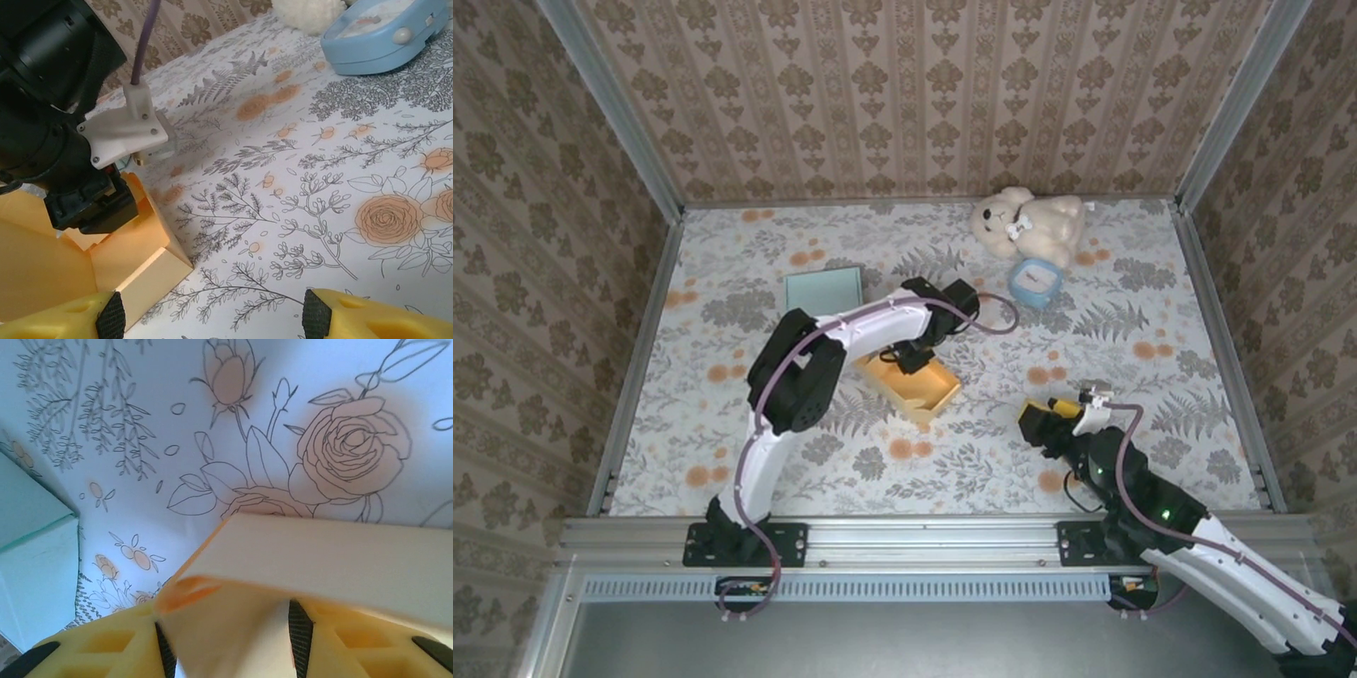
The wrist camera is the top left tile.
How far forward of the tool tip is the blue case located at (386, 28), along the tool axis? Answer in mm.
Roughly 214 mm
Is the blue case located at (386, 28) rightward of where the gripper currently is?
Yes
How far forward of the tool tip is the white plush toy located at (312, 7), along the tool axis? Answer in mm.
Roughly 356 mm
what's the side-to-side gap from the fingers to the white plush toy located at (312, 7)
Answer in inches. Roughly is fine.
5 in to the right
